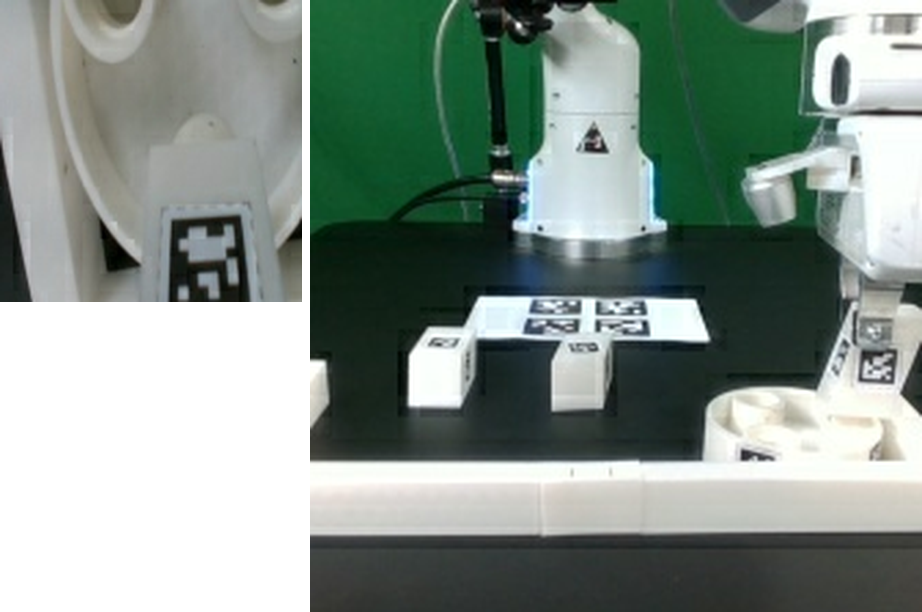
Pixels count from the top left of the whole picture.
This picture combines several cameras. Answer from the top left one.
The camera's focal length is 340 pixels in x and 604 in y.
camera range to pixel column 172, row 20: 14.2 centimetres
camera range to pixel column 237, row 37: 13.8 centimetres
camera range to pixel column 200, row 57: 14.2 centimetres
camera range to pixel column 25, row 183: 14.1 centimetres
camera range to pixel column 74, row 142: 13.7 centimetres
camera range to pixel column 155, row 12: 13.0 centimetres
